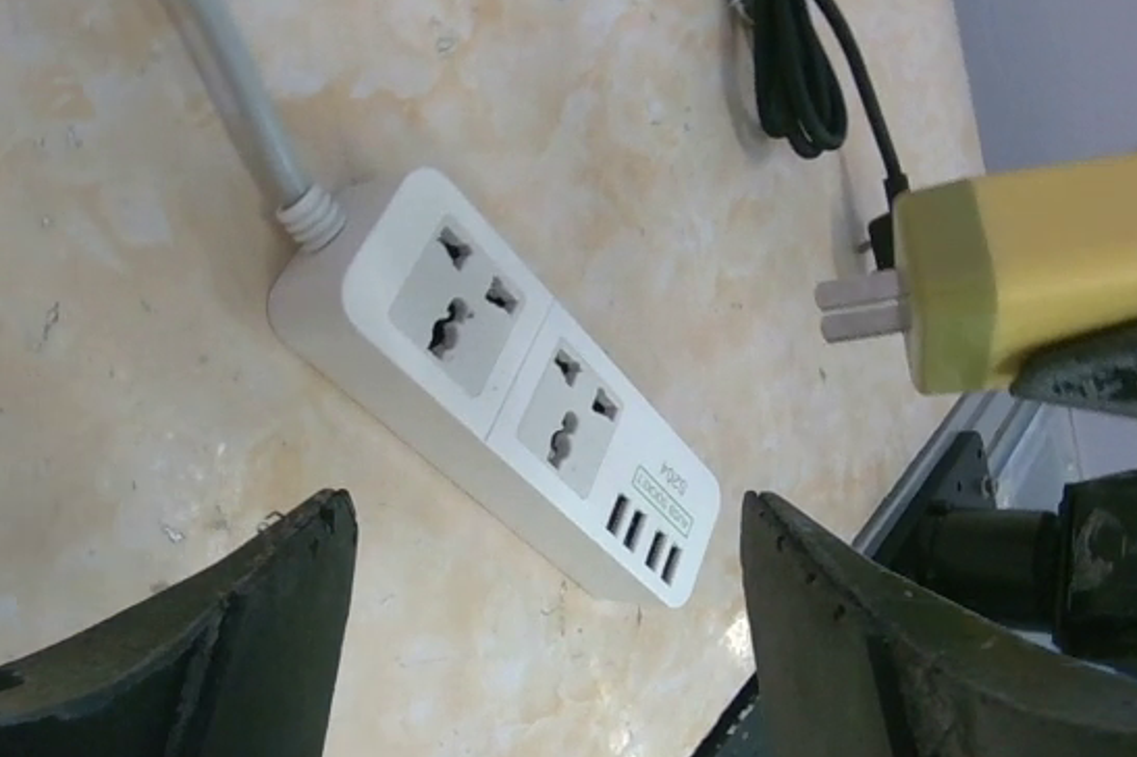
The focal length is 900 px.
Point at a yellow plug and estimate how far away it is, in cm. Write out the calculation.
Pixel: (1042, 252)
Opposite edges: (989, 176), (1030, 352)
Size in the image = √((1030 − 989)² + (352 − 176)²) = 181 px
True size ≈ 3.1 cm
Depth = focal length × true size / size in the image = 900 × 3.1 / 181 = 15.4 cm
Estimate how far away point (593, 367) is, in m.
0.260
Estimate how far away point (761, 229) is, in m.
0.390
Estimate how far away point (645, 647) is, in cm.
32.1
